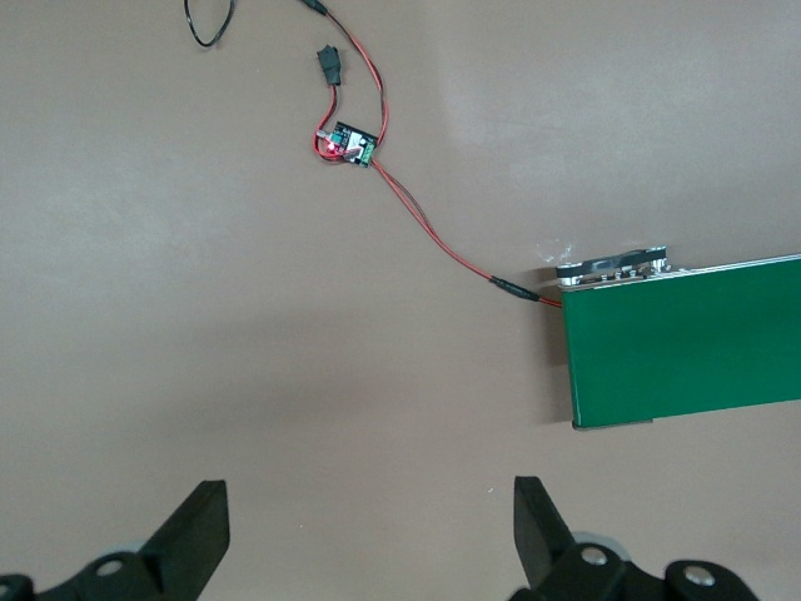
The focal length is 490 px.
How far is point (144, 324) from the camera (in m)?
0.58
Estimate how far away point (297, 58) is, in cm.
52.5
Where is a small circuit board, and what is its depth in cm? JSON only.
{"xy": [352, 143], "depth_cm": 52.9}
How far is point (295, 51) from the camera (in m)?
0.52
